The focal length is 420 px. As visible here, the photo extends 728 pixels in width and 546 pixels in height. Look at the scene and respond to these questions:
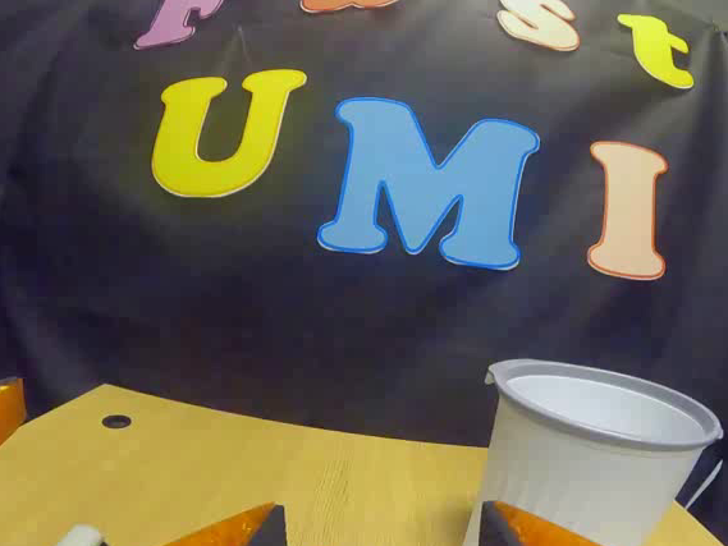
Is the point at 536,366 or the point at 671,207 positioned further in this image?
the point at 671,207

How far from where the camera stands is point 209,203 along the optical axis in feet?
2.229

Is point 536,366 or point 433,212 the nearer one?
point 536,366

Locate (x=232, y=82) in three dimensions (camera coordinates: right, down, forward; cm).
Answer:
(-24.7, -41.6, 66.8)

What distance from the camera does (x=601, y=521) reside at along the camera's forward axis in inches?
8.18

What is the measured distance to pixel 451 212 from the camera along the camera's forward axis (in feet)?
2.111

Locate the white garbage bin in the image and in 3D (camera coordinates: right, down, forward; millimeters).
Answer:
[582, 462], at (149, 140, 219)

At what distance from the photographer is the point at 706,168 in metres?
0.590

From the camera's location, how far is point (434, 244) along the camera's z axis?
648 millimetres

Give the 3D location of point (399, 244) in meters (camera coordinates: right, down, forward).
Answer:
(0.057, -0.052, 0.654)

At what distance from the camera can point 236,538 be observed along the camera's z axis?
0.099 meters

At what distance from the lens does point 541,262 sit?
0.634 metres

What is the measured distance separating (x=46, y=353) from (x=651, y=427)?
3.556ft

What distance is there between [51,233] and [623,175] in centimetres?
114.1

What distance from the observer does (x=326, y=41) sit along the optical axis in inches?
25.54

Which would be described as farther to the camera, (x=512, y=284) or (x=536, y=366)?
(x=512, y=284)

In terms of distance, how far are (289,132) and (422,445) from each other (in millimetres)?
658

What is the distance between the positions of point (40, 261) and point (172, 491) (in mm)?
671
